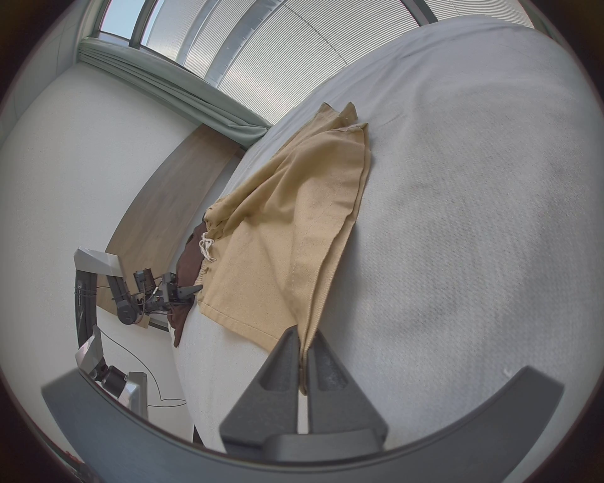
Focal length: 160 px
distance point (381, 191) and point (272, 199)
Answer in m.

0.121 m

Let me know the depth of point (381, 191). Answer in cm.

11.1 cm

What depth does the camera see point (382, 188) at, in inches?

4.4 in

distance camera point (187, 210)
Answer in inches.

35.5 in

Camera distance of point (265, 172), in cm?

21.8 cm

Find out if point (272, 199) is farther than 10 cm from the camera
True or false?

True

